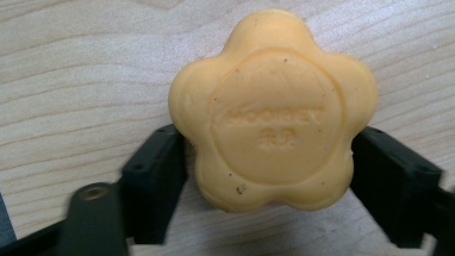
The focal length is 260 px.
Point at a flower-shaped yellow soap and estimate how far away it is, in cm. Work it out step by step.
Position in the image: (273, 101)
Opposite edges: (191, 64), (350, 179)
Apparent size = sqrt((350 - 191)^2 + (179 - 64)^2) = 196 px
True size ≈ 5.4 cm
Depth = focal length * true size / apparent size = 260 * 5.4 / 196 = 7.2 cm
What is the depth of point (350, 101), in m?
0.07
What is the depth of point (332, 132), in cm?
6.7
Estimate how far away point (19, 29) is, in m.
0.11
